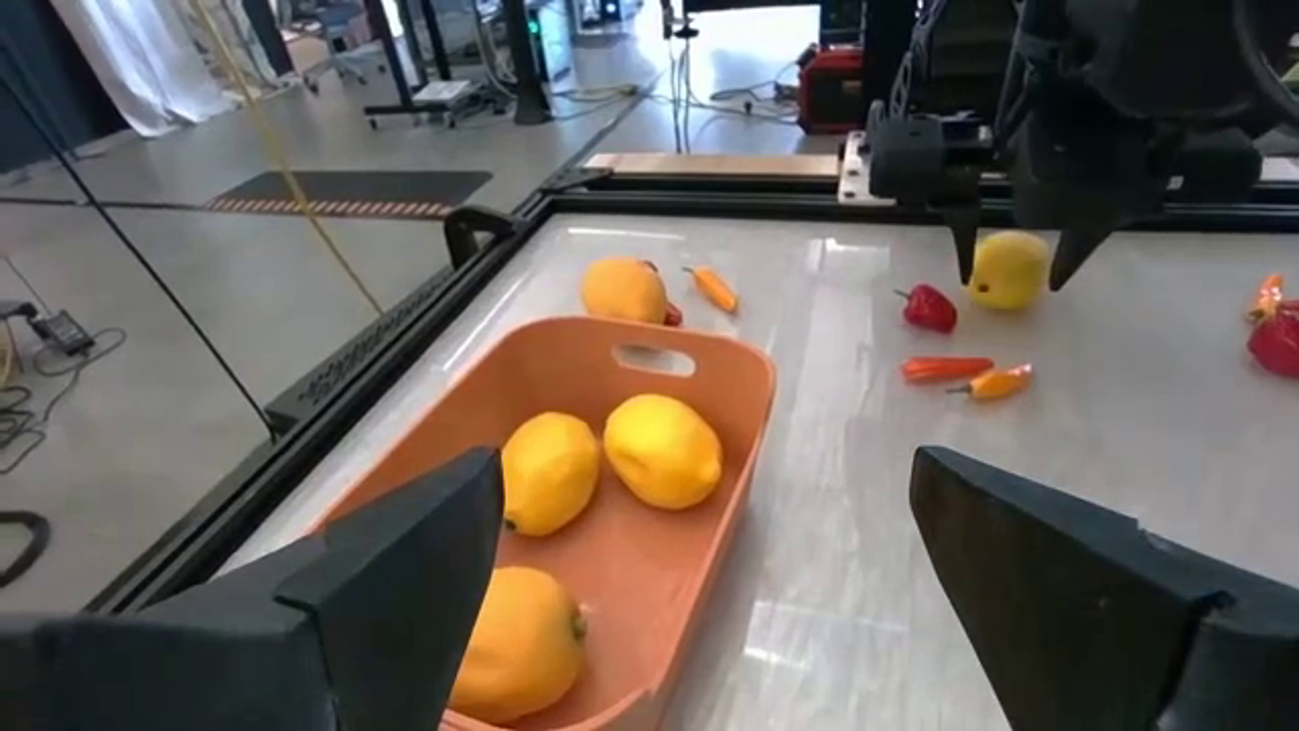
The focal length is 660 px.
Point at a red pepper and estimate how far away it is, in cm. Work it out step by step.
Pixel: (930, 311)
Edge pixels: (904, 308), (954, 308)
Apparent span = 954 − 904 = 50 px
Real span ≈ 3.2 cm
Distance = focal length × real span / apparent span = 660 × 3.2 / 50 = 42.2 cm
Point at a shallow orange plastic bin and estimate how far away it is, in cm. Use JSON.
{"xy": [634, 557], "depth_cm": 31.8}
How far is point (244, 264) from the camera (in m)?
2.767
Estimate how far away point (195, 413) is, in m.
1.948
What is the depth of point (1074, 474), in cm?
33.4
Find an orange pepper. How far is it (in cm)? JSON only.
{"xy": [711, 283], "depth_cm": 50.5}
